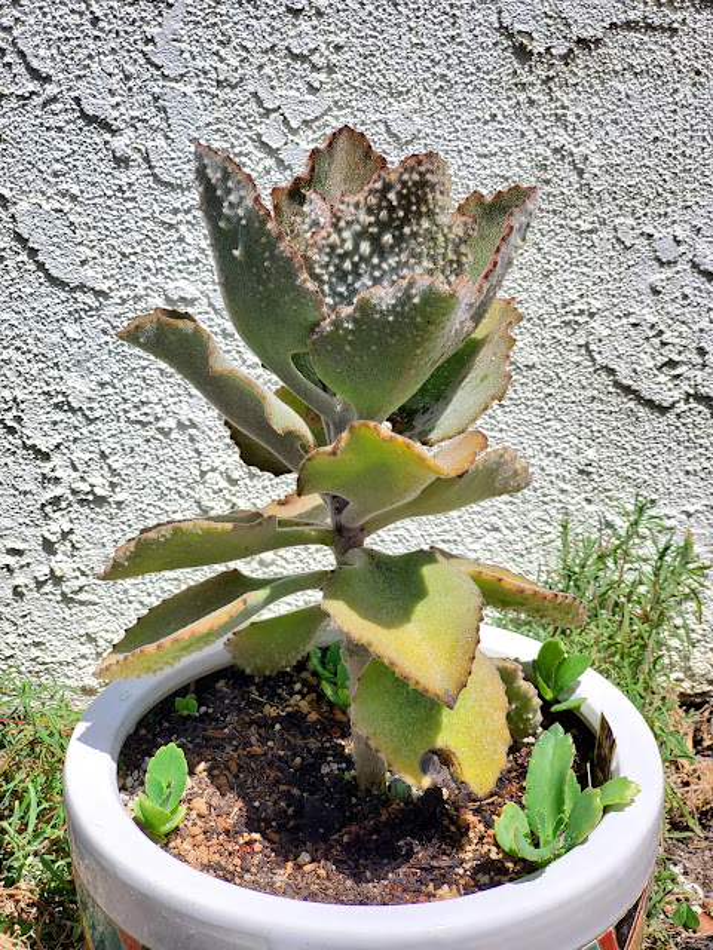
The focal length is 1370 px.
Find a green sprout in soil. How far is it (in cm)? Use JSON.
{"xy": [556, 803], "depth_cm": 61.7}
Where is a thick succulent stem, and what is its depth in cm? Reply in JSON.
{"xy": [355, 655], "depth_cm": 66.2}
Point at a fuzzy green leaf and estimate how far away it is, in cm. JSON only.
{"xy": [259, 272], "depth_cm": 59.0}
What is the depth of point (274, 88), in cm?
90.5
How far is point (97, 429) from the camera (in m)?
0.966
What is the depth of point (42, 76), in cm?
87.6
